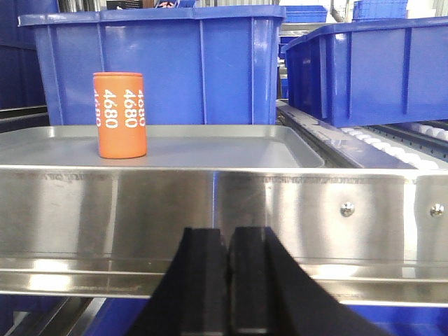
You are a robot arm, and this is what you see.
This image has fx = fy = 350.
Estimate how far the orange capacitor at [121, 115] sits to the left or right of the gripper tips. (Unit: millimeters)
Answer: 95 mm left.
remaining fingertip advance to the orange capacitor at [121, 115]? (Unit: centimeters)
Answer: 21.9 cm.
